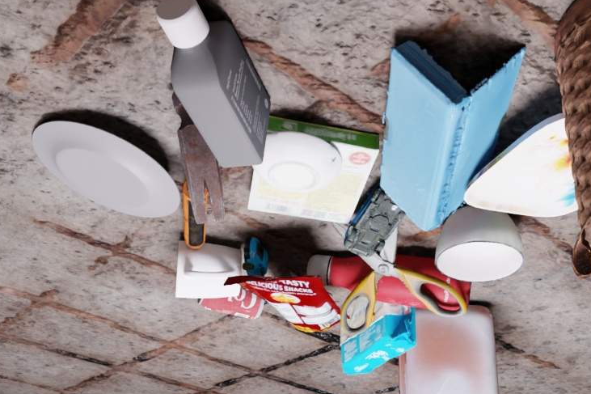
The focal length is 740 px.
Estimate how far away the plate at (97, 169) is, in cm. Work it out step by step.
Edge pixels: (33, 132), (179, 206)
Actual size ~ 19.4 cm
Size in the image = sqrt((179 - 33)**2 + (206 - 132)**2) = 164 px
Depth = focal length * actual size / size in the image = 740 * 19.4 / 164 = 87.5 cm
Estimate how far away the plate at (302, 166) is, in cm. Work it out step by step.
Edge pixels: (253, 167), (341, 167)
Actual size ~ 9.7 cm
Size in the image = 341 - 253 = 88 px
Depth = focal length * actual size / size in the image = 740 * 9.7 / 88 = 81.6 cm
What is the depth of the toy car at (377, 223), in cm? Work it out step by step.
Edge pixels: (389, 197), (353, 253)
Actual size ~ 8.4 cm
Size in the image = sqrt((389 - 353)**2 + (253 - 197)**2) = 67 px
Depth = focal length * actual size / size in the image = 740 * 8.4 / 67 = 92.8 cm
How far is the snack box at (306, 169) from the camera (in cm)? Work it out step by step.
Edge pixels: (252, 167), (365, 186)
Actual size ~ 13.5 cm
Size in the image = sqrt((365 - 252)**2 + (186 - 167)**2) = 115 px
Depth = focal length * actual size / size in the image = 740 * 13.5 / 115 = 86.9 cm
